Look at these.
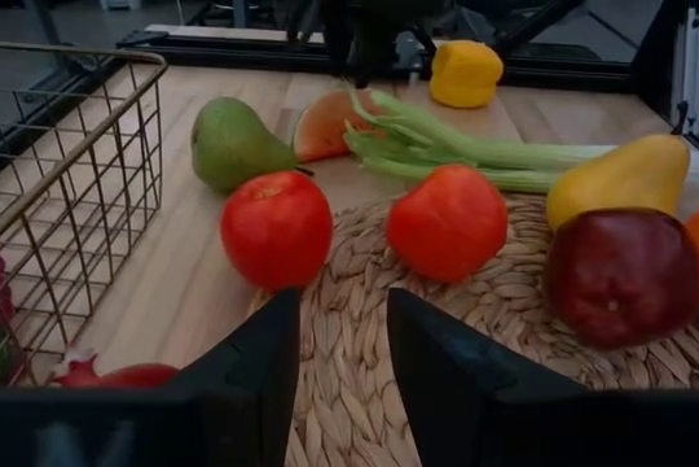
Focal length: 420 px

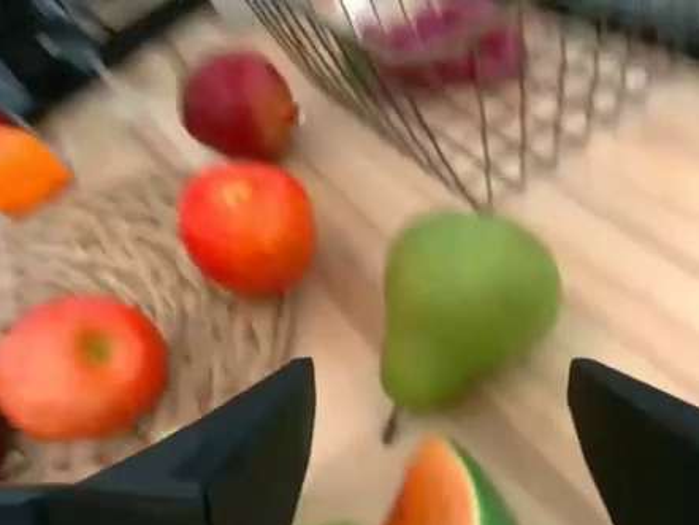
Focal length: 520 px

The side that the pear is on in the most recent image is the right.
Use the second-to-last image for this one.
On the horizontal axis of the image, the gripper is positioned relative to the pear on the right.
